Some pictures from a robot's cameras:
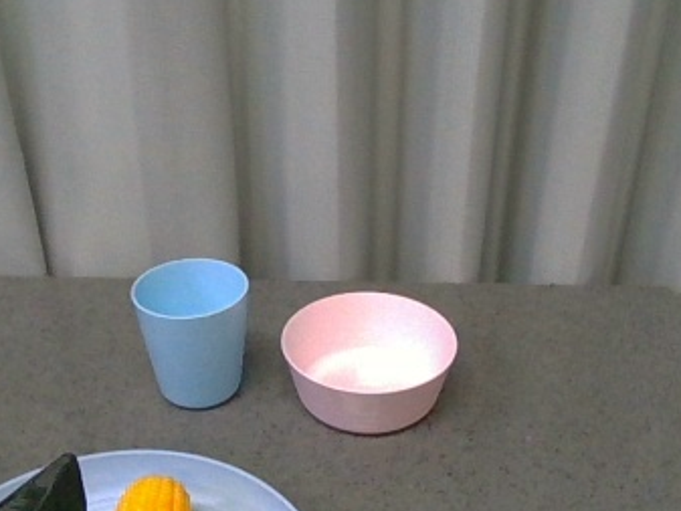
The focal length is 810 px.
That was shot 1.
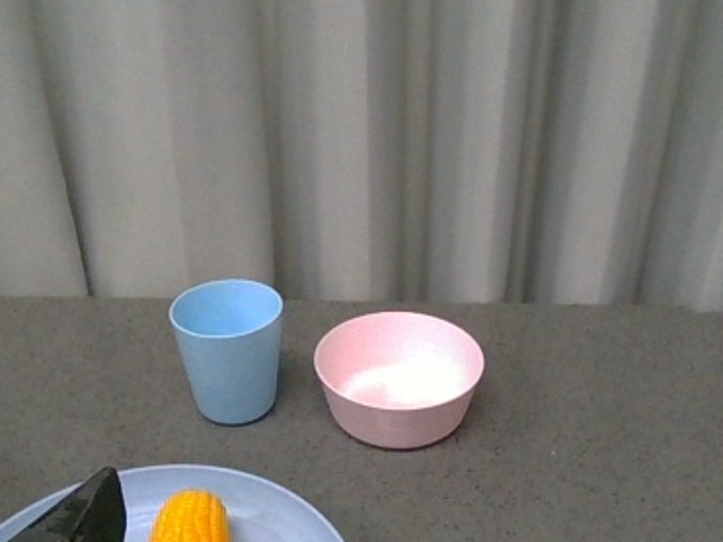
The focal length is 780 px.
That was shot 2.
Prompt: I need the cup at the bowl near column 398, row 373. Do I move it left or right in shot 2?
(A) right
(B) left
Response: (A) right

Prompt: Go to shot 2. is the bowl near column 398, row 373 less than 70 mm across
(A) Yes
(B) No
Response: (B) No

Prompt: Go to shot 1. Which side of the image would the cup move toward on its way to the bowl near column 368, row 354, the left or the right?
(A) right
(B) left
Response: (A) right

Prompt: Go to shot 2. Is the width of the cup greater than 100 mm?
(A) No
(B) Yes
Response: (A) No

